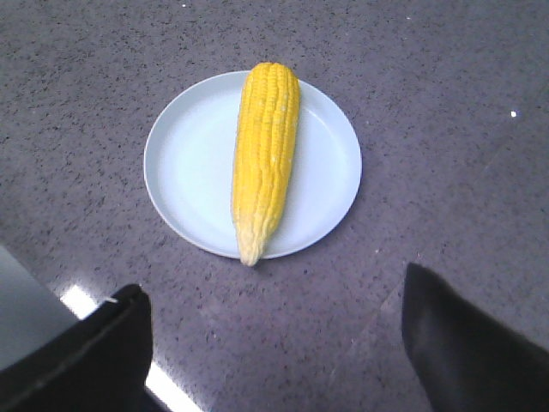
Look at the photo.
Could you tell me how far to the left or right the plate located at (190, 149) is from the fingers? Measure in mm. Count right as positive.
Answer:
-78
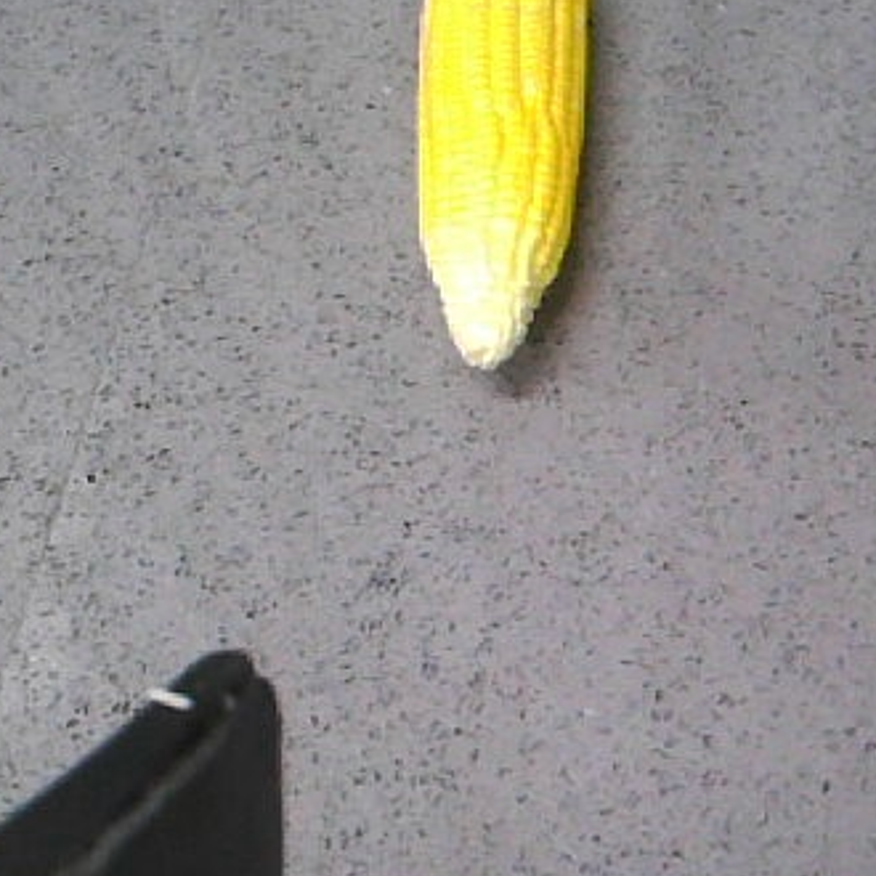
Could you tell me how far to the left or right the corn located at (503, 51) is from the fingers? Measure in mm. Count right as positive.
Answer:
-30
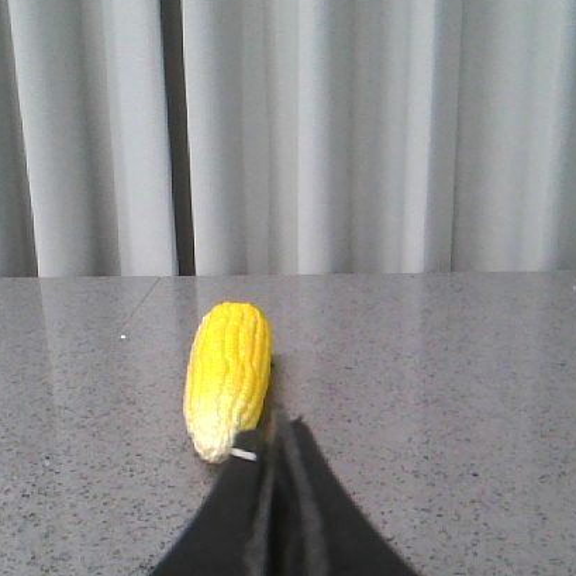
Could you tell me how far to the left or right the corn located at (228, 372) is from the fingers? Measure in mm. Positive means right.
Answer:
-24
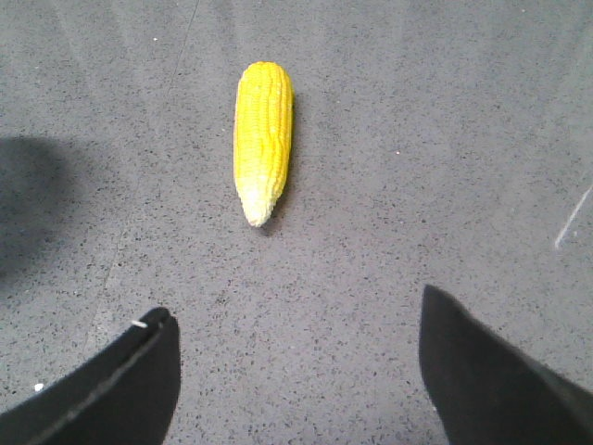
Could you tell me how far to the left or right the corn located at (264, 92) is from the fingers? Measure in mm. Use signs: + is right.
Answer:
-31
